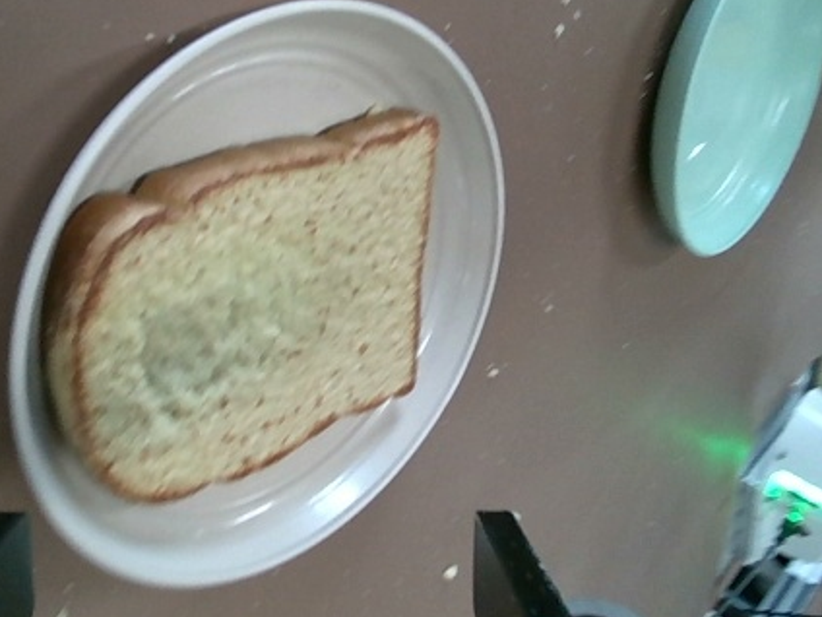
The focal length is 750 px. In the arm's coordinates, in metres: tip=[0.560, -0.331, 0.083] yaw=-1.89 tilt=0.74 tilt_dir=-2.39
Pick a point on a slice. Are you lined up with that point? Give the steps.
Slice: at (233, 303)
Where the gripper would land if lowered vertically: (113, 388)
Gap right in the picture ≈ 0.044 m
Gap up in the picture ≈ 0.010 m
Picture right, in the arm's axes = (cos(yaw), sin(yaw)) = (cos(-1.89), sin(-1.89)) = (-0.314, -0.949)
Picture up, in the arm's axes = (-sin(yaw), cos(yaw)) = (0.949, -0.314)
Move = gap right · picture right + gap up · picture up = 0.044 · (-0.314, -0.949) + 0.010 · (0.949, -0.314) = (-0.004, -0.045) m
Target = tip + move = (0.560, -0.331) + (-0.004, -0.045) = (0.556, -0.376) m
Length of the move = √((-0.004)² + (-0.045)²) = 0.045 m
Lined up (within 0.02 m)? 0.045 ≥ 0.02, so no
